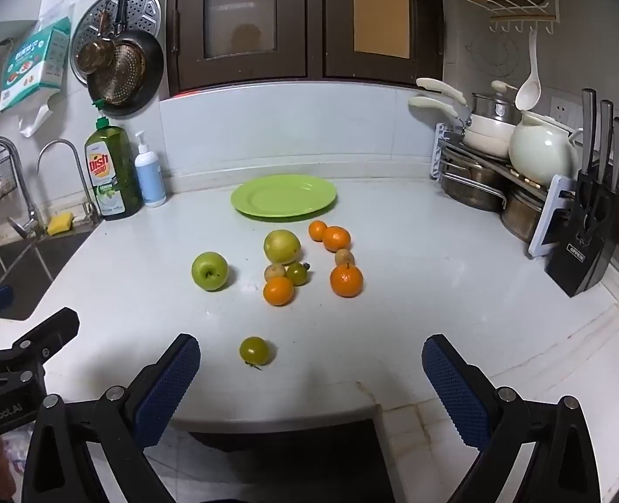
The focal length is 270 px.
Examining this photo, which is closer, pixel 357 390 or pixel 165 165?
pixel 357 390

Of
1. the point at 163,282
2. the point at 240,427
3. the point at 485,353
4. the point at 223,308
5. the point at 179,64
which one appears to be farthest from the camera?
the point at 179,64

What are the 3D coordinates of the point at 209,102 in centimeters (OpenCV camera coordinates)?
(-23.9, -35.7, 54.5)

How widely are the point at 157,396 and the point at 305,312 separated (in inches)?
9.89

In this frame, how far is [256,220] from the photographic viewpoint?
50.4cm

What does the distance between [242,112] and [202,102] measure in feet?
0.343

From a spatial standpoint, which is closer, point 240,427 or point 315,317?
point 240,427

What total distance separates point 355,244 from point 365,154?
35.4cm

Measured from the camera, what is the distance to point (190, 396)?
216 mm

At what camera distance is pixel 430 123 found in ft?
2.089

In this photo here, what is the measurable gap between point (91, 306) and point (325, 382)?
0.355 m

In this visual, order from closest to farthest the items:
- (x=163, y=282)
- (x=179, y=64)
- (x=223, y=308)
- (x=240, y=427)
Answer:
(x=240, y=427)
(x=223, y=308)
(x=163, y=282)
(x=179, y=64)

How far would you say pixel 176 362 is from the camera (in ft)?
0.269

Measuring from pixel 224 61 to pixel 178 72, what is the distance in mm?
128

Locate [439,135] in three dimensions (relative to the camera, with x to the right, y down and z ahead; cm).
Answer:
(35.1, -31.3, 61.9)

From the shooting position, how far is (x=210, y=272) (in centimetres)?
32.5

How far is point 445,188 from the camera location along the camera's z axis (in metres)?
0.621

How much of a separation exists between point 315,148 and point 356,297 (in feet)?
1.491

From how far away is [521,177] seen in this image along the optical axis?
0.388 meters

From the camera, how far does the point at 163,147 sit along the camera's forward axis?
58.3 centimetres

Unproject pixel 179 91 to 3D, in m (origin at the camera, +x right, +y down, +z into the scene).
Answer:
(-0.344, -0.424, 0.564)

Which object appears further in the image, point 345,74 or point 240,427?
point 345,74

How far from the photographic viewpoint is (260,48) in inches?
21.48
